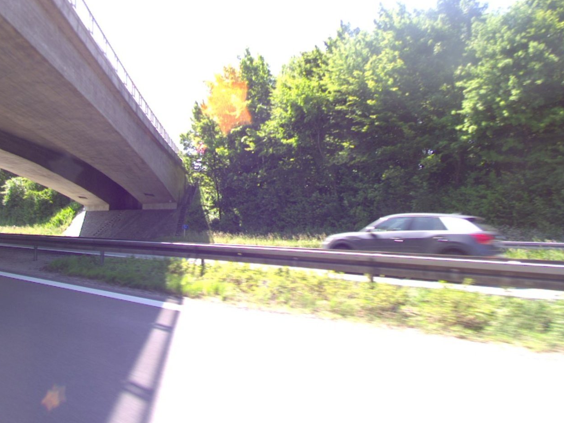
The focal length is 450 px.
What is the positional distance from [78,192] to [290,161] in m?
23.4

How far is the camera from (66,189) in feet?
150

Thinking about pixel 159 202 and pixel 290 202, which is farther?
pixel 159 202

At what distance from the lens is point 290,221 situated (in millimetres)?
34538

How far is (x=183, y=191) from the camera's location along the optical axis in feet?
172

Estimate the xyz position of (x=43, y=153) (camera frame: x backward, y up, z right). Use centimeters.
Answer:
(-3549, 472, -1976)

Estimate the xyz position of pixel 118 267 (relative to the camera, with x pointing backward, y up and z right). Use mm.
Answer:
(-10921, -1362, -4098)

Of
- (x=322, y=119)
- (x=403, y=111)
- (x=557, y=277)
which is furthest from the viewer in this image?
(x=322, y=119)

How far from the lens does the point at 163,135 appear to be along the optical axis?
35958mm

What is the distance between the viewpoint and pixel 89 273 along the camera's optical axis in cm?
1004

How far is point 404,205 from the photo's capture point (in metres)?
30.8

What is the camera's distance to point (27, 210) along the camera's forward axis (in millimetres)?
58644

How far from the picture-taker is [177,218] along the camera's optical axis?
1765 inches

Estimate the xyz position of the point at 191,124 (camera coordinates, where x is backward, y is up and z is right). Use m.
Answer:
(-38.95, 7.38, -7.93)

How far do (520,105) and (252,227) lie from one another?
65.2ft

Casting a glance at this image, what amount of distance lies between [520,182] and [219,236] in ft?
63.1

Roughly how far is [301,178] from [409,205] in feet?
27.9

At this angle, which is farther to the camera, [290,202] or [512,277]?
[290,202]

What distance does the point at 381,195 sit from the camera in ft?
100

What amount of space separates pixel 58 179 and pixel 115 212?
13.5 meters

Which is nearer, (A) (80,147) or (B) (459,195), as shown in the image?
(A) (80,147)

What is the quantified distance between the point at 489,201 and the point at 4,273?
24883 millimetres

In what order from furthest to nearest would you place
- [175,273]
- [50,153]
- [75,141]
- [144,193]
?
[144,193] → [50,153] → [75,141] → [175,273]
